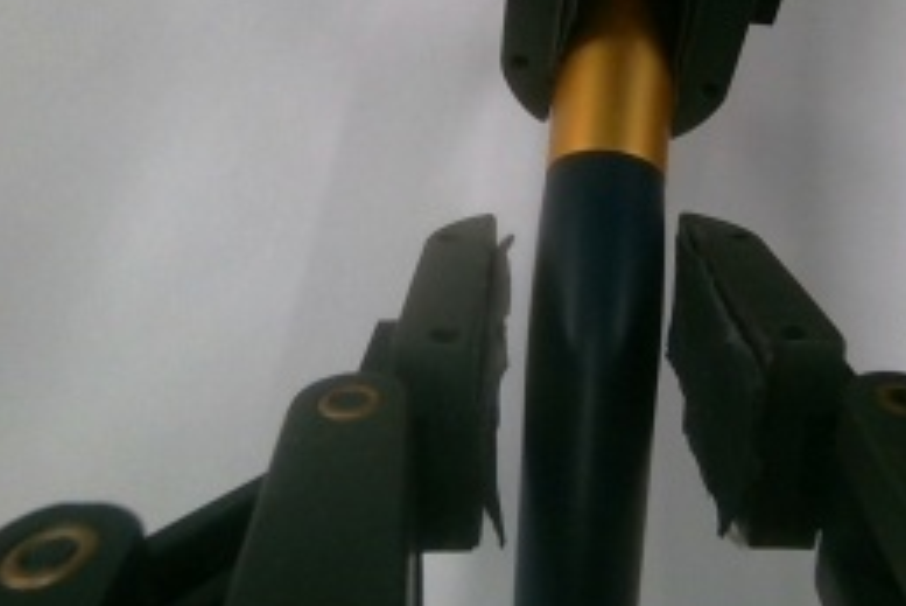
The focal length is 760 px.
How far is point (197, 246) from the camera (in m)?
0.158
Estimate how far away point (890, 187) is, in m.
0.185
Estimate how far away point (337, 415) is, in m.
0.067
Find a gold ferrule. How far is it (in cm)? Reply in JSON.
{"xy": [613, 78], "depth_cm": 9.3}
